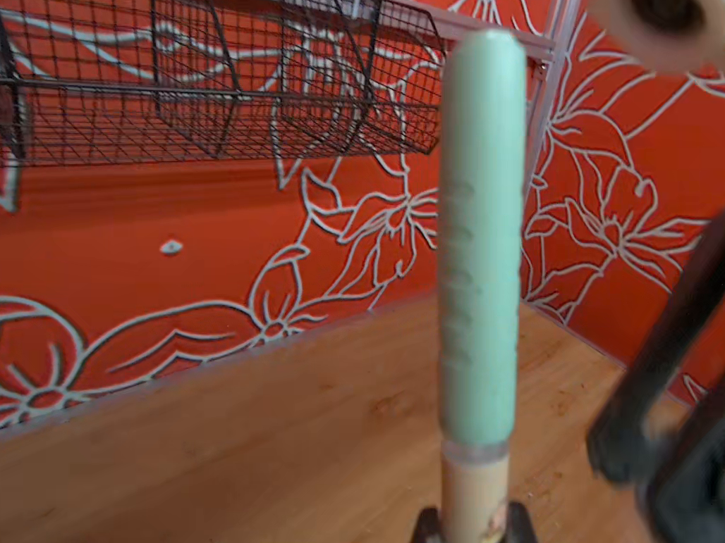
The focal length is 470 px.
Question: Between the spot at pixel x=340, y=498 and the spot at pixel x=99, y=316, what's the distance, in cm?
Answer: 29.3 centimetres

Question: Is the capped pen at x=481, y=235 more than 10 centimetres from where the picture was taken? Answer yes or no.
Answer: No

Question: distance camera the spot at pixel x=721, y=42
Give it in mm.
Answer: 93 millimetres

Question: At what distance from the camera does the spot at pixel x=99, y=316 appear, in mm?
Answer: 539 millimetres

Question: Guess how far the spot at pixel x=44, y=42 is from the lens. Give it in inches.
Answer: 16.4 inches

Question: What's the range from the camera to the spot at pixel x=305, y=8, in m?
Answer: 0.494 metres

